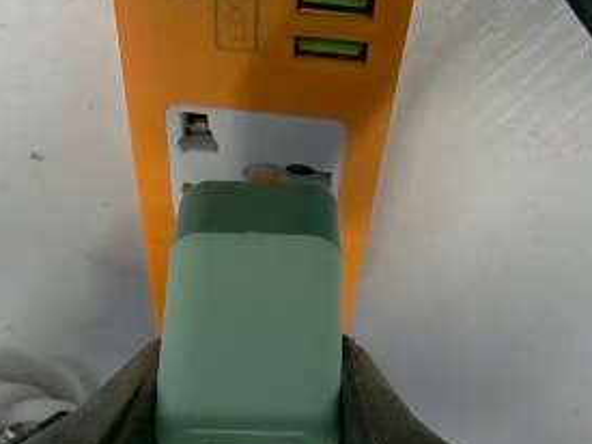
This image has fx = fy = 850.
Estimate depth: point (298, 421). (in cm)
The depth is 11.5 cm.
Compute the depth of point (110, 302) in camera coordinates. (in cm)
I'd estimate 26.2 cm.
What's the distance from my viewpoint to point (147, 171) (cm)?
Point (147, 171) sits about 16.8 cm away.
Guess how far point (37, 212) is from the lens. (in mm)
It's 229 mm away.
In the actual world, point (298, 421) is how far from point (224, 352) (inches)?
Just about 0.6 in.
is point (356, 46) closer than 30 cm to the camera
yep
